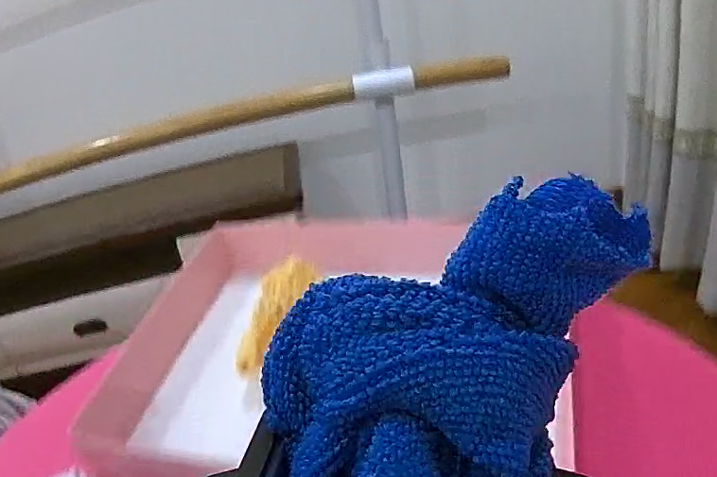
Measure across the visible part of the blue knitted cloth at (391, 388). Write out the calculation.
Physical span ≈ 5.3 cm
Endpoints: (272, 341), (550, 452)
Span in the image = √((550 − 272)² + (452 − 341)²) = 299 px
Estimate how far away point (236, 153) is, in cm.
171.1
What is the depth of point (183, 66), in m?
1.56
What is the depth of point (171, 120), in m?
1.29
